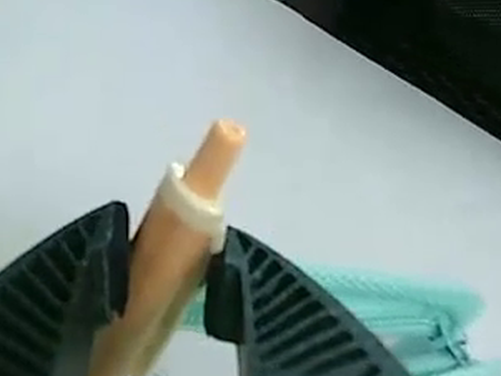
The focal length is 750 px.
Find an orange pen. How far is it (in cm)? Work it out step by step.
Position in the image: (210, 155)
Endpoints: (132, 262), (195, 292)
Span in the image = sqrt((195 - 132)^2 + (292 - 262)^2) = 70 px
Actual span: about 1.3 cm
Depth = focal length * actual span / span in the image = 750 * 1.3 / 70 = 13.9 cm
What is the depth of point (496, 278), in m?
0.392
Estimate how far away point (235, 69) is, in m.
0.460
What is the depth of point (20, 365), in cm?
9.4
